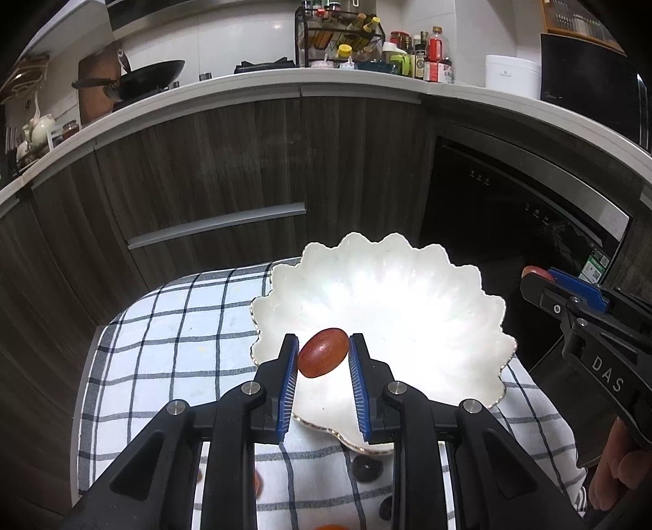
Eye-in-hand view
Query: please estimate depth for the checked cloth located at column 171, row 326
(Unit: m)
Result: 0.305 m
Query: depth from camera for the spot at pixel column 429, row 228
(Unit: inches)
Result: 31.0 in
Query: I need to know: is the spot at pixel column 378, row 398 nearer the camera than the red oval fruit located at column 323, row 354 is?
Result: yes
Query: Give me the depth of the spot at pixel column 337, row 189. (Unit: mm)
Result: 712 mm
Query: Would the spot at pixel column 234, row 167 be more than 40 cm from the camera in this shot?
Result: yes
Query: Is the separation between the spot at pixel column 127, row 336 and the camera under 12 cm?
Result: no
